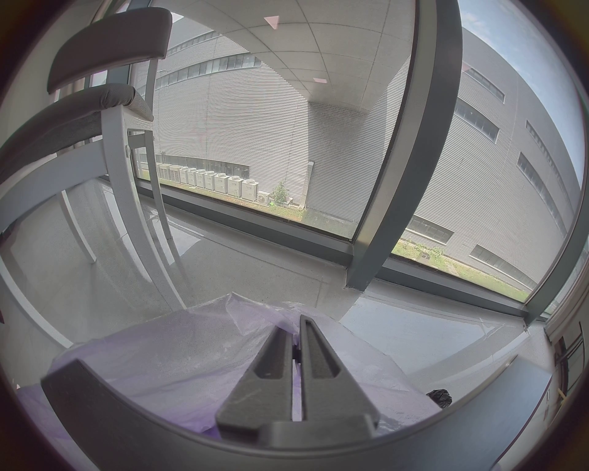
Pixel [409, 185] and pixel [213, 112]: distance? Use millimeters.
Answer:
683 mm
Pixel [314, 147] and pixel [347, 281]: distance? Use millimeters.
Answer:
437 mm
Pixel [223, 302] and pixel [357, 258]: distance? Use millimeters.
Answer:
391 mm
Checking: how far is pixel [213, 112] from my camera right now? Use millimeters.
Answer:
470 mm
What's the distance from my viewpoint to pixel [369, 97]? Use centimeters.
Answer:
33.1 cm
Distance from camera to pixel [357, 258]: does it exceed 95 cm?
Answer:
no
